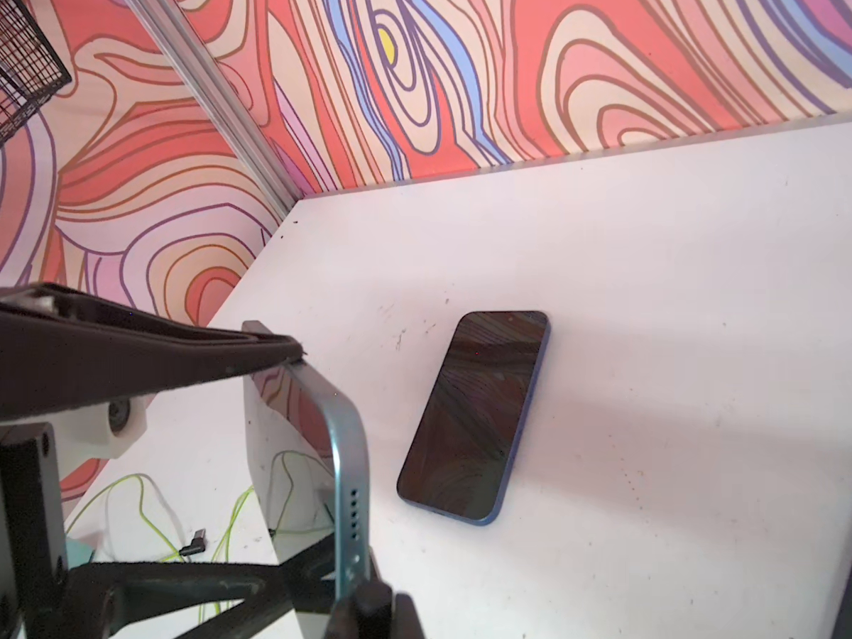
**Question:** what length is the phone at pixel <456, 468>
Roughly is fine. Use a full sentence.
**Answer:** From one end to the other, the phone at pixel <456, 468> is roughly 15 cm.

